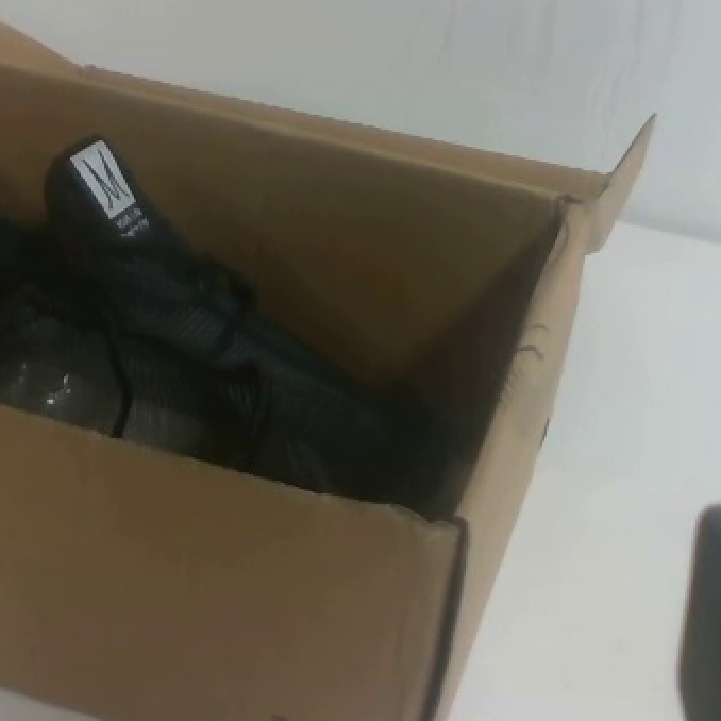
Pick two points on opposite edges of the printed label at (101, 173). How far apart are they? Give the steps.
Real size ≈ 3.0 cm
Opposite edges: (85, 147), (125, 210)
Size in the image = √((125 - 85)² + (210 - 147)²) = 75 px
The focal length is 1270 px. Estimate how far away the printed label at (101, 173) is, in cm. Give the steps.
Depth = focal length × real size / size in the image = 1270 × 3.0 / 75 = 50.8 cm
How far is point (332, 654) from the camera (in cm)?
35.7
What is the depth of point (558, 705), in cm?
43.6
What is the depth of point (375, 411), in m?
0.49
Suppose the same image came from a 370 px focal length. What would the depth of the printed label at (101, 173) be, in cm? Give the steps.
Depth = focal length × real size / size in the image = 370 × 3.0 / 75 = 14.8 cm
